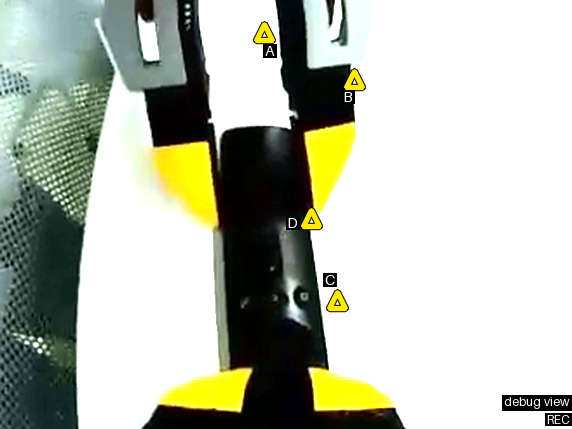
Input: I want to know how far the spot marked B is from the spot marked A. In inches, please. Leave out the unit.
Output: 2.9
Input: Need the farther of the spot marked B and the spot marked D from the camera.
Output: spot marked B
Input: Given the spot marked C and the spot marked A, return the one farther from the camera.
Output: spot marked A
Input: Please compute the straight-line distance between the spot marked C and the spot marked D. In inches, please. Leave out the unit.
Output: 1.6
